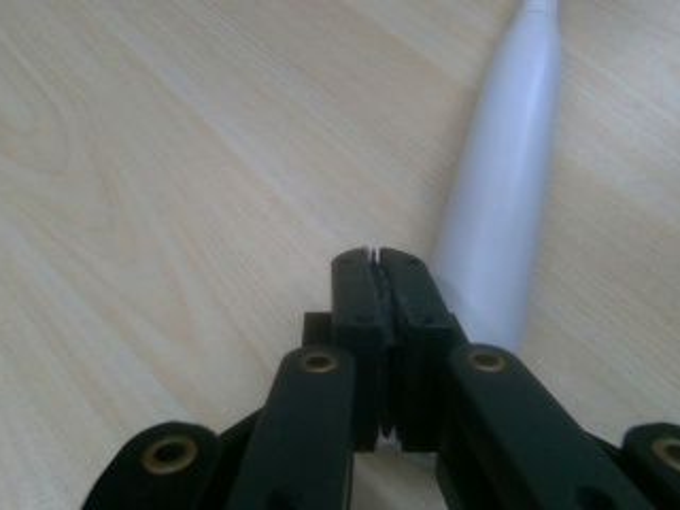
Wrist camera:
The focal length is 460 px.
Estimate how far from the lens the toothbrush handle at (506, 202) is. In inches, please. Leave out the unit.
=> 5.3
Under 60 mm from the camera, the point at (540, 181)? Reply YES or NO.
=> NO
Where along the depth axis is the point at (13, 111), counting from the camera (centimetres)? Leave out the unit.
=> 16.3
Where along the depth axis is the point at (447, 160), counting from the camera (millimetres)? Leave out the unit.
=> 156
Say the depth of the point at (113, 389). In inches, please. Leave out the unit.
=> 4.7
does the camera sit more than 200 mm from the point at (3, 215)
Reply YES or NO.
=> NO
